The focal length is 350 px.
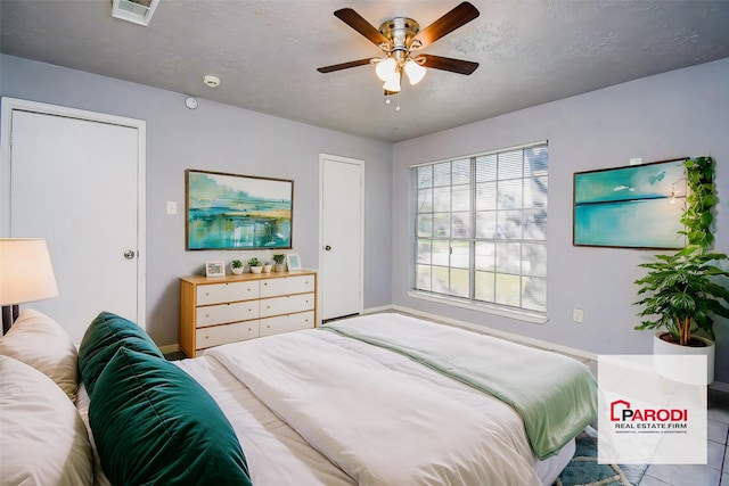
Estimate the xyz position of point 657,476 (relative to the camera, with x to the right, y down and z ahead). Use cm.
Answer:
(152, 121, 182)

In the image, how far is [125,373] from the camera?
102cm

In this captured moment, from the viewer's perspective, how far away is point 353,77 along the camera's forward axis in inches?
121

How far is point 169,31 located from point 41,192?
5.73 feet

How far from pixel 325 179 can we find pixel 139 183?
2.12m

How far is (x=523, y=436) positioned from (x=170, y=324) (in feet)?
11.1

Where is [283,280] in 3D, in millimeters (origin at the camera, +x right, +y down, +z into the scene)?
(-890, 411, 3836)

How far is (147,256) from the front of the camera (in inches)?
133

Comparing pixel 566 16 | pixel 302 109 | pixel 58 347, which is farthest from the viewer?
pixel 302 109

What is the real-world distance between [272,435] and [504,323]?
3.48 metres

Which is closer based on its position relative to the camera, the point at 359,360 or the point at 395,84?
the point at 359,360

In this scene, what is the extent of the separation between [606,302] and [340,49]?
3253mm

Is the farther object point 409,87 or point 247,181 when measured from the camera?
point 247,181

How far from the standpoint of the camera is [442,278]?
4906mm

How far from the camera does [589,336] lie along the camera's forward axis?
11.2 ft

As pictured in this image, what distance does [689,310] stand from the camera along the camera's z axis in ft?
8.00

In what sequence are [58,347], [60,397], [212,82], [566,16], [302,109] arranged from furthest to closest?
[302,109] → [212,82] → [566,16] → [58,347] → [60,397]

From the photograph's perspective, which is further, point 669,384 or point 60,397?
point 669,384

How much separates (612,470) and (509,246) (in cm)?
262

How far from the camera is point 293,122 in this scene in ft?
14.2

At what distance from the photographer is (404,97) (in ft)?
11.4

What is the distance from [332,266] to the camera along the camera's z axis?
15.7 feet

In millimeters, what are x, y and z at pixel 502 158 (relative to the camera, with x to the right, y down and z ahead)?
(1648, -1004, 4180)
